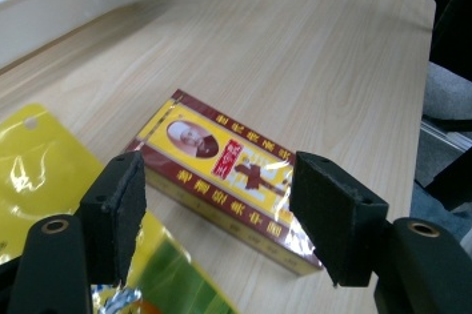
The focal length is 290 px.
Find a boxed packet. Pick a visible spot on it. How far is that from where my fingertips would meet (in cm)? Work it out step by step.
Where the fingertips would meet: pixel (218, 173), depth ≈ 11.4 cm
Boxed packet: pixel (218, 165), depth ≈ 16.4 cm
Forward = object depth - fingertip depth = 16.4 - 11.4 = 5.0 cm
Right of the fingertips ≈ 0.4 cm
Down from the fingertips ≈ -0.1 cm
Distance = sqrt(forward^2 + right^2 + down^2) = sqrt(5.0^2 + 0.4^2 + (-0.1)^2) = 5.0 cm
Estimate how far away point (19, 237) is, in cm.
13.3
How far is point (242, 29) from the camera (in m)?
0.272
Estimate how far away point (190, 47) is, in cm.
24.6
